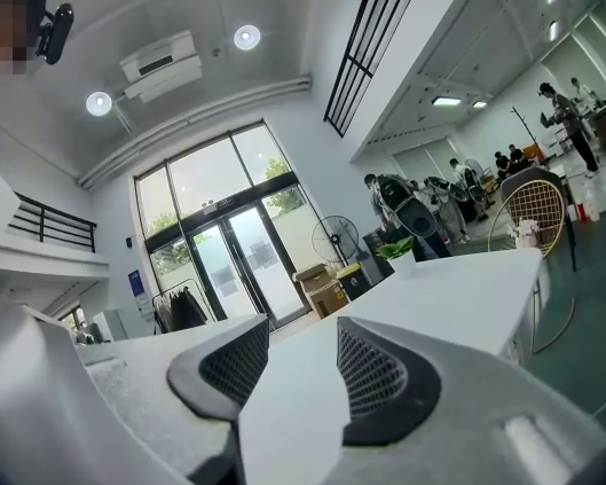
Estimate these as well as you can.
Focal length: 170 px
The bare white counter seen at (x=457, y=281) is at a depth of 37.9cm.
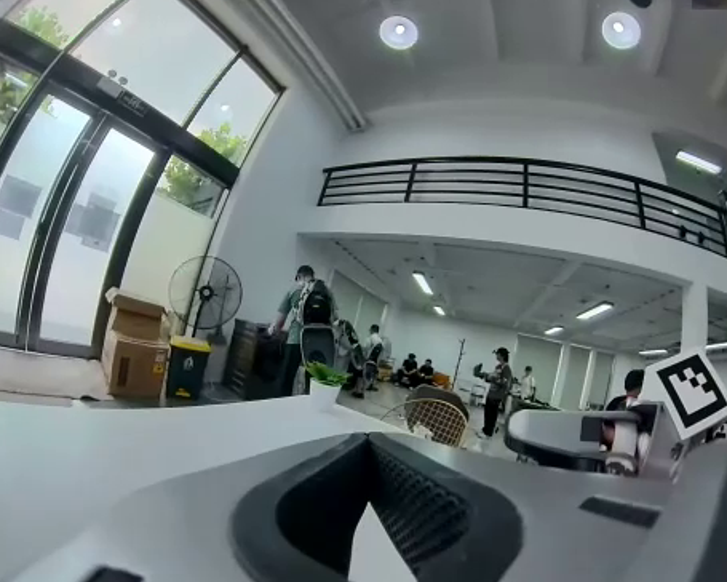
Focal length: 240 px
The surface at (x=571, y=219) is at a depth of 208.6cm.
